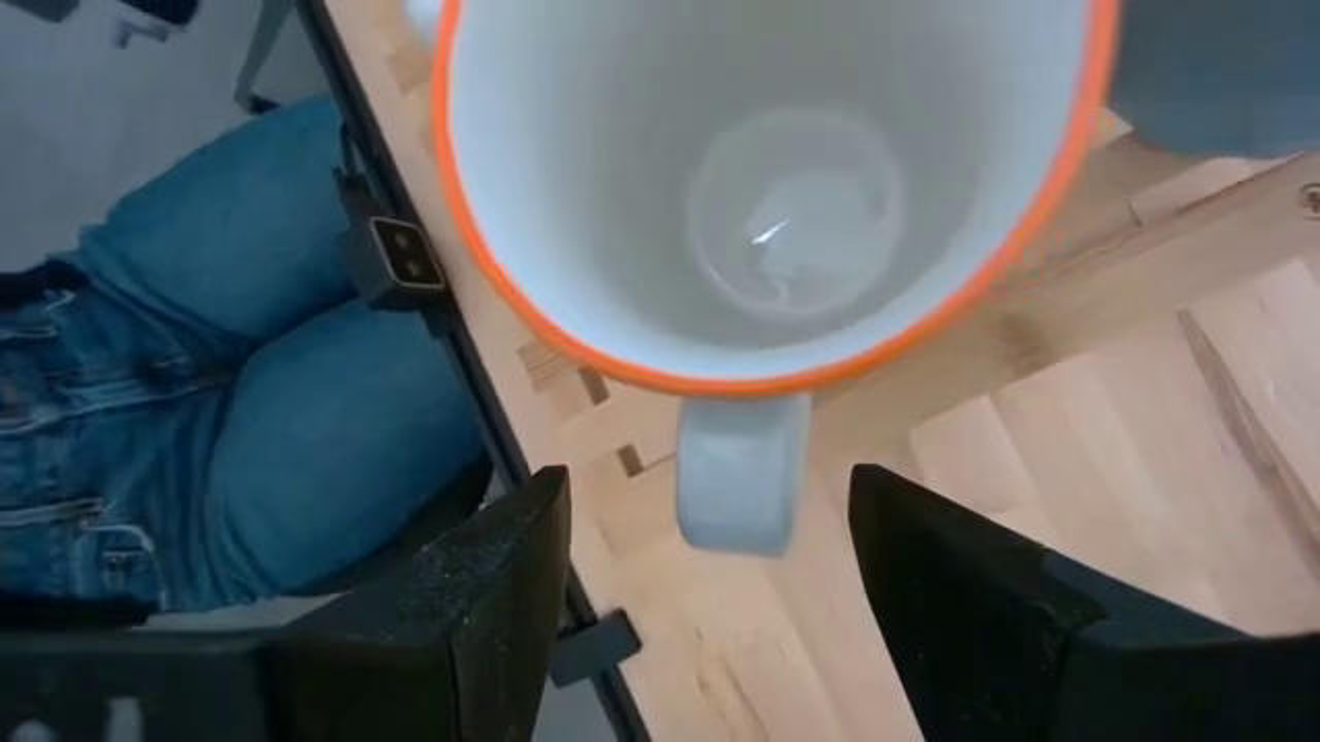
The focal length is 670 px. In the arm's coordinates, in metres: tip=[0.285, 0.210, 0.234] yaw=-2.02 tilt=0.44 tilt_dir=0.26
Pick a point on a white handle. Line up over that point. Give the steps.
White handle: pixel (739, 435)
Going straight down, the gripper lands at: (719, 487)
Offset right in the picture ≈ 0.005 m
Offset up in the picture ≈ 0.010 m
Picture right, in the arm's axes = (cos(yaw), sin(yaw)) = (cos(-2.02), sin(-2.02)) = (-0.434, -0.901)
Picture up, in the arm's axes = (-sin(yaw), cos(yaw)) = (0.901, -0.434)
Move = offset right * picture right + offset up * picture up = 0.005 * (-0.434, -0.901) + 0.010 * (0.901, -0.434) = (0.007, -0.009) m
Target = tip + move = (0.285, 0.210) + (0.007, -0.009) = (0.292, 0.201) m
Distance to move = sqrt(0.007^2 + (-0.009)^2) = 0.011 m
Lined up to begin with (within 0.02 m)? 0.011 < 0.02, so yes
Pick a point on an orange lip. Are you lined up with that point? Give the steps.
Orange lip: pixel (640, 374)
Going straight down, the gripper lands at: (719, 487)
Offset right in the picture ≈ -0.006 m
Offset up in the picture ≈ 0.018 m
Picture right, in the arm's axes = (cos(yaw), sin(yaw)) = (cos(-2.02), sin(-2.02)) = (-0.434, -0.901)
Picture up, in the arm's axes = (-sin(yaw), cos(yaw)) = (0.901, -0.434)
Move = offset right * picture right + offset up * picture up = -0.006 * (-0.434, -0.901) + 0.018 * (0.901, -0.434) = (0.019, -0.002) m
Target = tip + move = (0.285, 0.210) + (0.019, -0.002) = (0.304, 0.208) m
Distance to move = sqrt(0.019^2 + (-0.002)^2) = 0.019 m
Lined up (within 0.02 m)? 0.019 < 0.02, so yes
